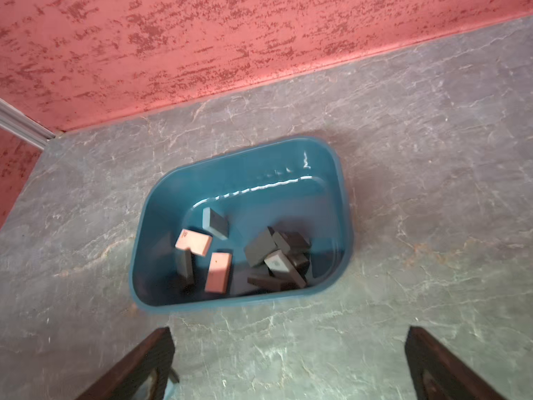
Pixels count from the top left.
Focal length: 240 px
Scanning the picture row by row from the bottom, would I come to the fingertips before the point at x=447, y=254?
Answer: Yes
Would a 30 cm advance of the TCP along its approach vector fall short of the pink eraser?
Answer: No
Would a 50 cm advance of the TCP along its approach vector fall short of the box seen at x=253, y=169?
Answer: No
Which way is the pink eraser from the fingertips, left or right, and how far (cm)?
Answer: Left 8.7 cm
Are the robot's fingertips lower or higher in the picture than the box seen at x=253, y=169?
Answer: Lower
